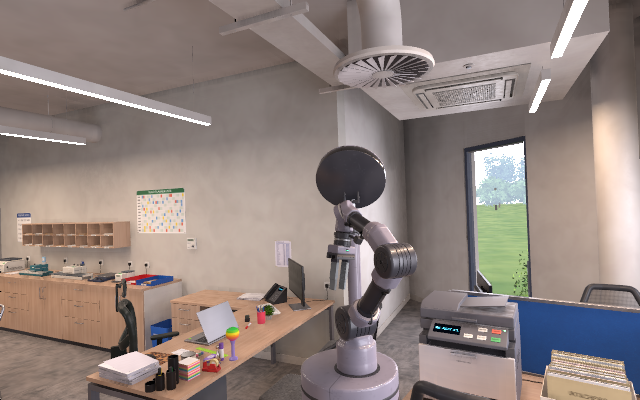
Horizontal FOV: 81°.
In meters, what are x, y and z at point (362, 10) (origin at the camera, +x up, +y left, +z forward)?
(1.021, -0.229, 2.004)

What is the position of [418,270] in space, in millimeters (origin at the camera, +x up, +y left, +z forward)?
(-1237, -1728, 6526)

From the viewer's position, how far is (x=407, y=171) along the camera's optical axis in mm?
6742

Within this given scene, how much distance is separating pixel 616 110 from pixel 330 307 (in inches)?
122.60

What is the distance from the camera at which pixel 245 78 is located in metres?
4.42

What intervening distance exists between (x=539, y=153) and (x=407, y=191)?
2624mm

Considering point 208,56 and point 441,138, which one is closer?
point 208,56

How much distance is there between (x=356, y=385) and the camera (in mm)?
1170

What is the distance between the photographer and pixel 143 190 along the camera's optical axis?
16.895ft

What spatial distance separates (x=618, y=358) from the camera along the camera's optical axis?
1.94 meters

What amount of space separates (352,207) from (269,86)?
333.1cm

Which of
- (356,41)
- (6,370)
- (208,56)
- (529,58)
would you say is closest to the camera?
(529,58)

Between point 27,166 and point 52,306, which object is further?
point 27,166

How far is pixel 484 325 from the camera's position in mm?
1839

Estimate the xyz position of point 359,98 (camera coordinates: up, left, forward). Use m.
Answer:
(1.255, -0.488, 4.599)

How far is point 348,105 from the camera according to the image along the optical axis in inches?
166.72

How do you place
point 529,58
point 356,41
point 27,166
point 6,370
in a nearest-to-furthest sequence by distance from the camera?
point 529,58 → point 356,41 → point 6,370 → point 27,166

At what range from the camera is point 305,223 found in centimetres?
408.5

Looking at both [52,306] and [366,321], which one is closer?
[366,321]

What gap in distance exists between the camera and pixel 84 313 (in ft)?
15.66

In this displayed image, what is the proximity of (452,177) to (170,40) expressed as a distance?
13.883 ft

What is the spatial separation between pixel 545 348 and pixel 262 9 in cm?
257.9

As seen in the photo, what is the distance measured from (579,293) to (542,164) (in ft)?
4.81
